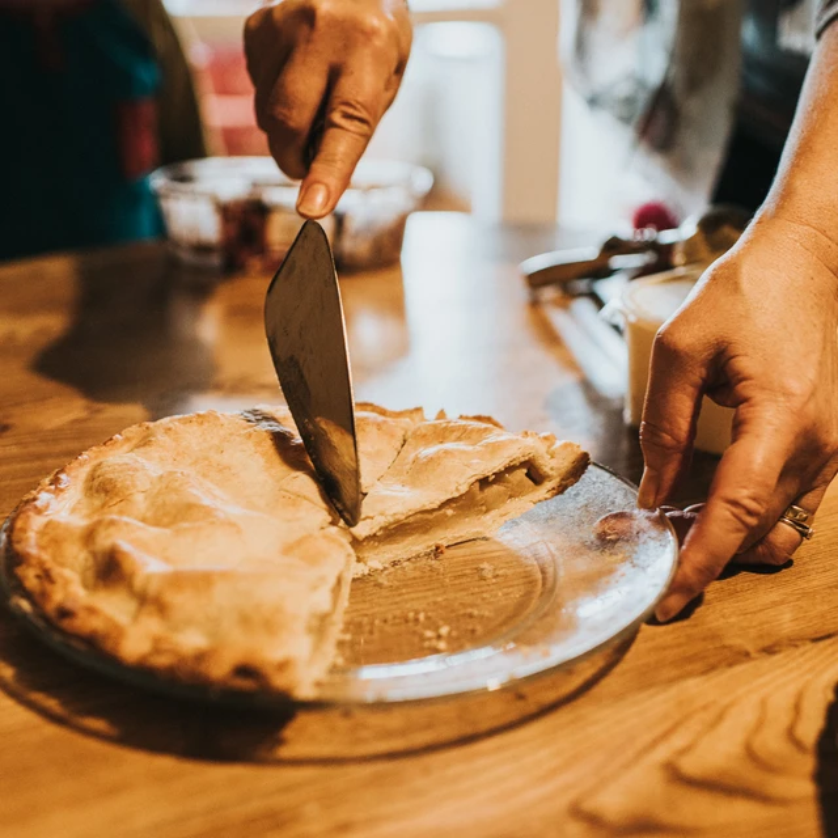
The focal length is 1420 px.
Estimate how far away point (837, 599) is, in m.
0.59
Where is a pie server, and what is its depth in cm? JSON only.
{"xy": [317, 363], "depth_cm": 63.3}
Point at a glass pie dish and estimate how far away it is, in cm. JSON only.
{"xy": [269, 215], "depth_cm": 101.4}
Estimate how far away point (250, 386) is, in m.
0.82
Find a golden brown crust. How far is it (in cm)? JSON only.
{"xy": [246, 533], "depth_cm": 57.4}
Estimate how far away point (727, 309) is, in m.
0.59
